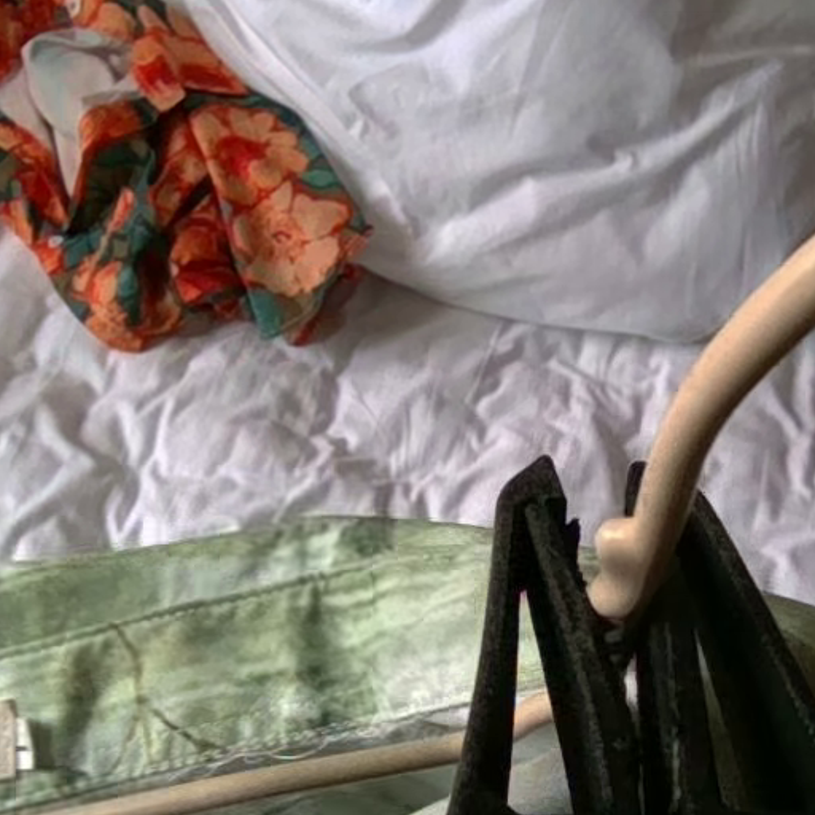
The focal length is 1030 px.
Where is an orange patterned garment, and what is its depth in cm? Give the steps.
Pixel: (175, 202)
Edge pixels: (49, 273), (228, 72)
Apparent size = √((228 - 49)² + (273 - 72)²) = 269 px
Actual size ≈ 22.1 cm
Distance = focal length × actual size / apparent size = 1030 × 22.1 / 269 = 84.6 cm
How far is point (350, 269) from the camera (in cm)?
86.6
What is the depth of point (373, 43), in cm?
77.4
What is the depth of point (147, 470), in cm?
78.7
